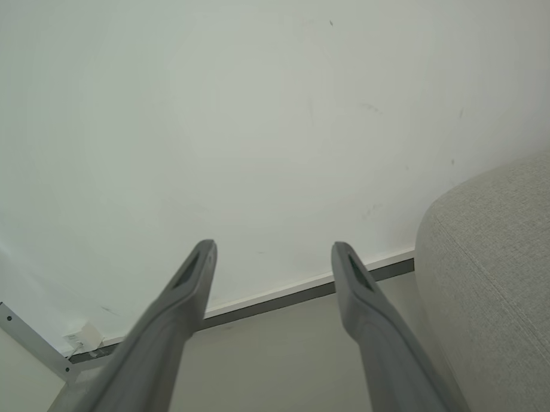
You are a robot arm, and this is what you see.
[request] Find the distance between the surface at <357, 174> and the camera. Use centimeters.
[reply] Approx. 64.7cm
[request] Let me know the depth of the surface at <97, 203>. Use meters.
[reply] Approx. 0.722m
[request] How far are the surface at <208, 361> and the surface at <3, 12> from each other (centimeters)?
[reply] Approx. 90.2cm
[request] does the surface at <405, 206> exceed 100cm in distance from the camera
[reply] No
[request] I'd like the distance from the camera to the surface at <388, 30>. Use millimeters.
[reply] Approx. 530mm
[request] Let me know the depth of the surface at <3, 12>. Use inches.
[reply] Approx. 21.8in
